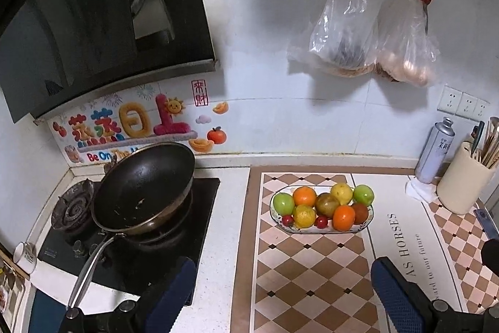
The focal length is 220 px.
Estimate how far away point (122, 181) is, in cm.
53.5
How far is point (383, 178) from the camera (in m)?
0.70
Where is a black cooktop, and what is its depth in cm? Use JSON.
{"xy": [130, 268], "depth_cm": 45.4}
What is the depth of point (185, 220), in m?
0.57
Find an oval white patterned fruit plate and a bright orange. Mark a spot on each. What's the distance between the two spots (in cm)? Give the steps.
Oval white patterned fruit plate: pixel (305, 232), depth ≈ 53.8 cm
Bright orange: pixel (344, 217), depth ≈ 49.6 cm
Difference in the image plane ≈ 9.4 cm
Depth difference = 53.8 - 49.6 = 4.2 cm
Straight-line distance = sqrt(difference in the image plane^2 + depth difference^2) = sqrt(9.4^2 + 4.2^2) = 10.3 cm
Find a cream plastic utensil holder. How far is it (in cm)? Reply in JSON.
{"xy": [465, 179], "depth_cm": 50.9}
